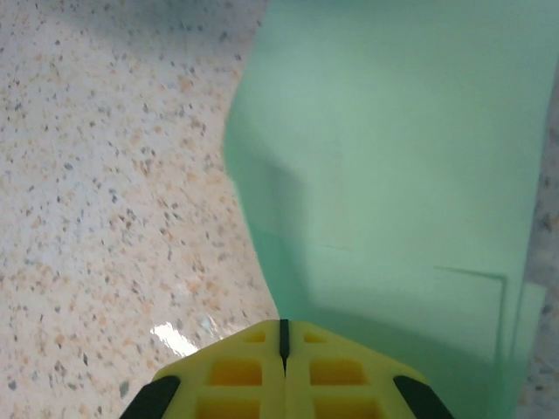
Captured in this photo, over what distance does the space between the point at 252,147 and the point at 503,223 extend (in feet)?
0.263

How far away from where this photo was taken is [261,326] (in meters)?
0.085

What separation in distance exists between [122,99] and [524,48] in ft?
0.473

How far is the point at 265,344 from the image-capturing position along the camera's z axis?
7.6cm

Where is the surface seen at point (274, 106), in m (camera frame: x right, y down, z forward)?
(-0.002, -0.038, 0.120)

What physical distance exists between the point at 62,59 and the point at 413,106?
0.156 m

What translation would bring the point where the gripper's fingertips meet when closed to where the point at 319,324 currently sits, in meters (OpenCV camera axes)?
(0.010, -0.002, 0.008)

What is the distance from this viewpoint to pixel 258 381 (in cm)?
6.5

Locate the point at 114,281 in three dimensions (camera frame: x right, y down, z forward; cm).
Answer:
(-6.0, 2.5, 12.3)

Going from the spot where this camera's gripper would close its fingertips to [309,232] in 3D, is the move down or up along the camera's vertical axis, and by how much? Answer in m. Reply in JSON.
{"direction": "up", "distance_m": 0.028}

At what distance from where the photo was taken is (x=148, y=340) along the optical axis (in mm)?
114

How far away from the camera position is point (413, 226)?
0.099 metres

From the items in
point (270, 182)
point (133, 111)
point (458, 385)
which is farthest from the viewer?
point (133, 111)

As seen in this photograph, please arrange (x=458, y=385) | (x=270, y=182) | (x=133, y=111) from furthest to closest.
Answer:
(x=133, y=111)
(x=270, y=182)
(x=458, y=385)

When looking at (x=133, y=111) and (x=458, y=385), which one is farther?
(x=133, y=111)

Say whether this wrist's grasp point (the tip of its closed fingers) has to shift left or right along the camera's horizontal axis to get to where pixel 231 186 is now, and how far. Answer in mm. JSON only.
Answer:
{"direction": "left", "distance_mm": 18}

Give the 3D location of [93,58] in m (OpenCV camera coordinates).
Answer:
(-0.084, -0.069, 0.151)

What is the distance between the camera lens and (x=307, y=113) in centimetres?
11.6

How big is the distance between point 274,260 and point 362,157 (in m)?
0.043

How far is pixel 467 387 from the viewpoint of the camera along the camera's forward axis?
8.8 centimetres

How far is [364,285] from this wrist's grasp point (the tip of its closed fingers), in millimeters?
28

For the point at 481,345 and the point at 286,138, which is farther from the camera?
the point at 286,138

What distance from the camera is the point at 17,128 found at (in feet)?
0.506

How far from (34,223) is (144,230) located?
54mm

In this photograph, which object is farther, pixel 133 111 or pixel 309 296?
pixel 133 111

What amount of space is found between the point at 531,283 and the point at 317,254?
2.25 inches

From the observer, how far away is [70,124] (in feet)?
0.478
